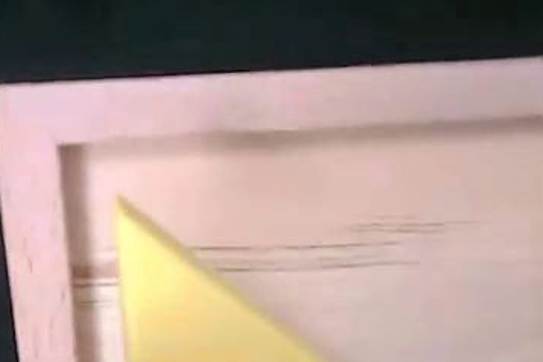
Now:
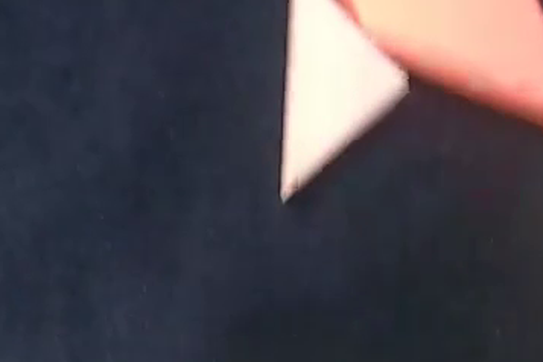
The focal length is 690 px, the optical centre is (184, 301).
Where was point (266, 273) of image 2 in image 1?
out of view
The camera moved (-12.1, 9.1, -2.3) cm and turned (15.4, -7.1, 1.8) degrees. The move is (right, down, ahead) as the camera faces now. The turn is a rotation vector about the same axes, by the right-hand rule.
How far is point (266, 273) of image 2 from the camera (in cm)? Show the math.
Match in image 1: out of view, so can't triangulate
Depth by eye ~ 14.7 cm
